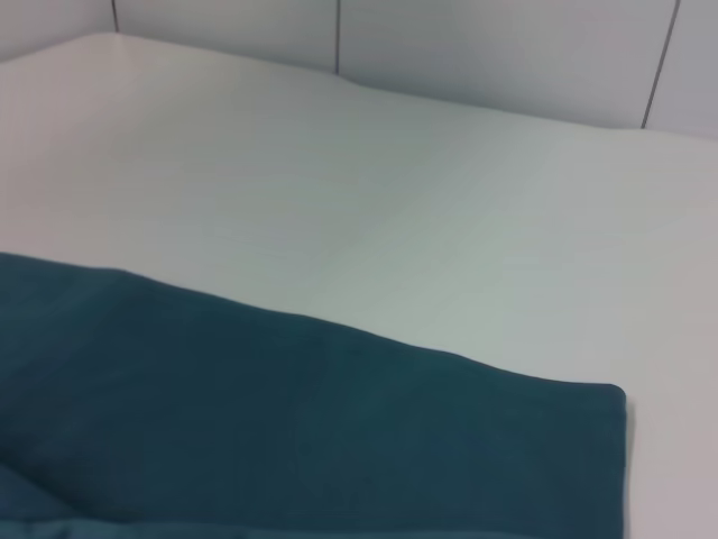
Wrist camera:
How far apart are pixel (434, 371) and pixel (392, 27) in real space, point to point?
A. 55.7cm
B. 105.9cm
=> A
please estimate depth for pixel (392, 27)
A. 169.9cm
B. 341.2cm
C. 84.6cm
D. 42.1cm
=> C
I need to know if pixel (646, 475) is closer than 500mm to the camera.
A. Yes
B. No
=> A
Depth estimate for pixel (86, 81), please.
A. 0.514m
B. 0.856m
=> B
